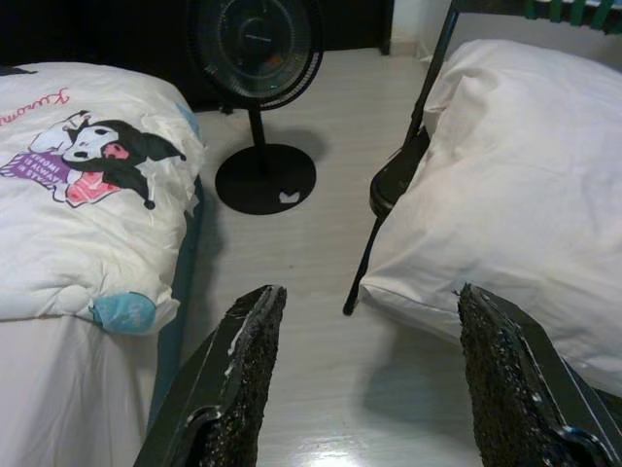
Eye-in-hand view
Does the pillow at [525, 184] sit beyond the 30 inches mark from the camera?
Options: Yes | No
No
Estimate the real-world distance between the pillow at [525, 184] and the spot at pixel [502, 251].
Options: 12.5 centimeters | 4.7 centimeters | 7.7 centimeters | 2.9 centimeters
7.7 centimeters
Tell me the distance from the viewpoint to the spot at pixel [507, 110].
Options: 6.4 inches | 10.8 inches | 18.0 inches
18.0 inches
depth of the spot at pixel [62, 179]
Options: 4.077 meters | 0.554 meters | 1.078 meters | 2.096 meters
0.554 meters
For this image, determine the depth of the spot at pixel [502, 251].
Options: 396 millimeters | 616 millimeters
396 millimeters
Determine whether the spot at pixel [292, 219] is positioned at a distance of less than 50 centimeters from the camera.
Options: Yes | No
No
